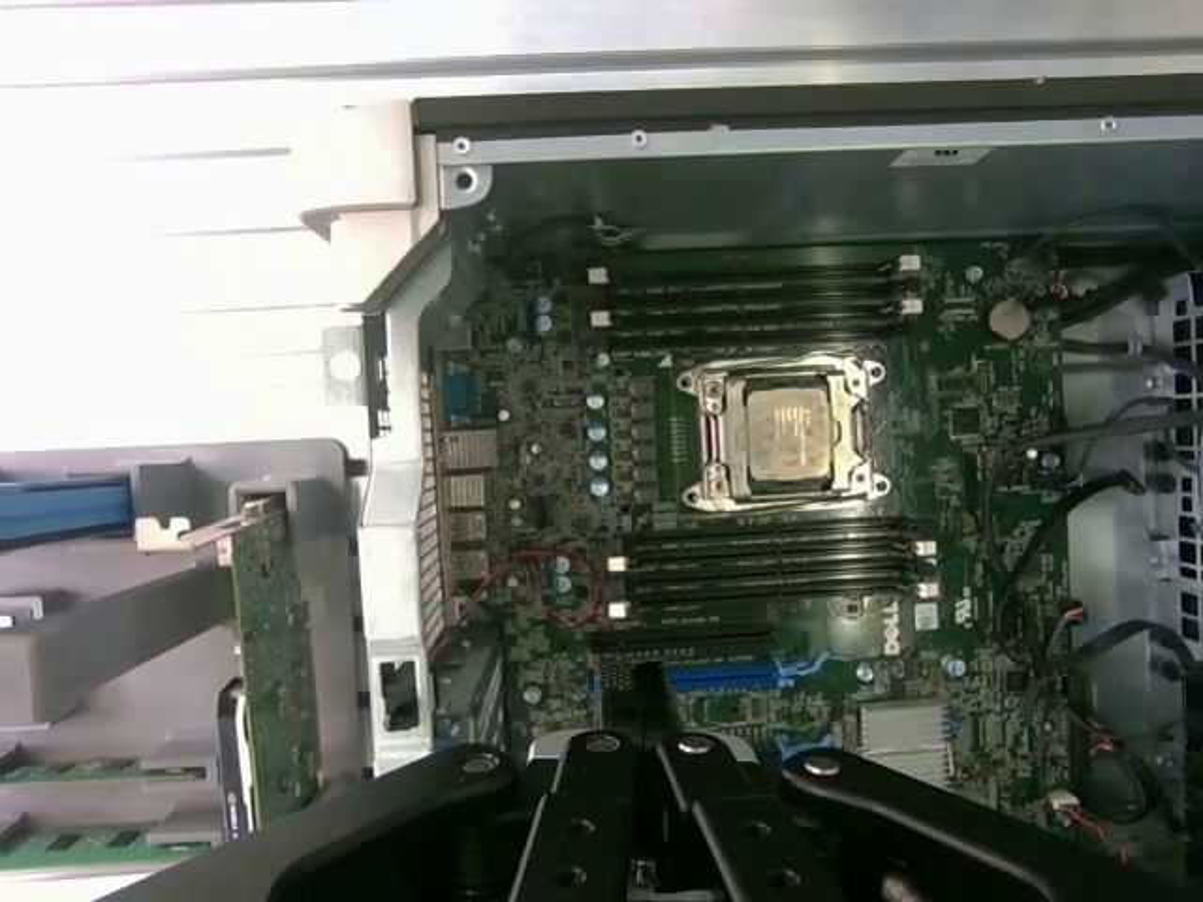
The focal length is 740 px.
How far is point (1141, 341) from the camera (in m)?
0.377
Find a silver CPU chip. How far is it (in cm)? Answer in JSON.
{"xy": [782, 427], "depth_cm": 35.5}
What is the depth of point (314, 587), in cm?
36.7
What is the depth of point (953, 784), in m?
0.369
